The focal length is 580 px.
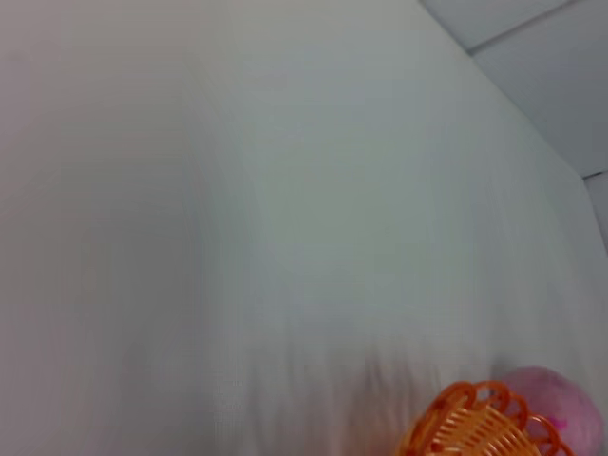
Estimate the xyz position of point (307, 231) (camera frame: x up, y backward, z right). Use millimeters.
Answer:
(0, -247, 4)

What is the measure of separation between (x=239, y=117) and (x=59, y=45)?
7.7 centimetres

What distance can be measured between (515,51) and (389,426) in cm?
39.1

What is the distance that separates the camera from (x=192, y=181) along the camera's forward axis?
0.202 meters

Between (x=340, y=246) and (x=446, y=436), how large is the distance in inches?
3.56

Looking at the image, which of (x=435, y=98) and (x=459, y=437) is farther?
(x=435, y=98)

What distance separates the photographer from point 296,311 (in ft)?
0.741

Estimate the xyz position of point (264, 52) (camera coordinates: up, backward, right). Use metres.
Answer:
(0.081, -0.263, -0.015)

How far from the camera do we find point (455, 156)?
0.421 metres

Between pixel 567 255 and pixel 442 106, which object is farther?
pixel 567 255

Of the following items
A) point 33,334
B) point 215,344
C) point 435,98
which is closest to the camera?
point 33,334

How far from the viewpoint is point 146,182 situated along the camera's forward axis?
186 millimetres

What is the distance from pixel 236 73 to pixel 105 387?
0.458 ft

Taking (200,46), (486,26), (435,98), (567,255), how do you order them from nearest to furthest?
(200,46) < (435,98) < (486,26) < (567,255)

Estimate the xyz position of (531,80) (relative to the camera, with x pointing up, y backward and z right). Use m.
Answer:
(0.144, -0.559, 0.223)

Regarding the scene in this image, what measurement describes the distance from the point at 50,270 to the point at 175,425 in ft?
0.184

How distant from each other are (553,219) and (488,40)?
0.202 meters

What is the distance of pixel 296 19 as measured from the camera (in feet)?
0.971

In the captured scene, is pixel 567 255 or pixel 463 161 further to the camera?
pixel 567 255

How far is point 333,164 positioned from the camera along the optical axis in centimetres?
28.2

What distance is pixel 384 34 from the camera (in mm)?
381

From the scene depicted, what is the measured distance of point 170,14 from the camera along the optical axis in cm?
22.0

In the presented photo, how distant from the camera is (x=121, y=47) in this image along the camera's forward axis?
0.195 m
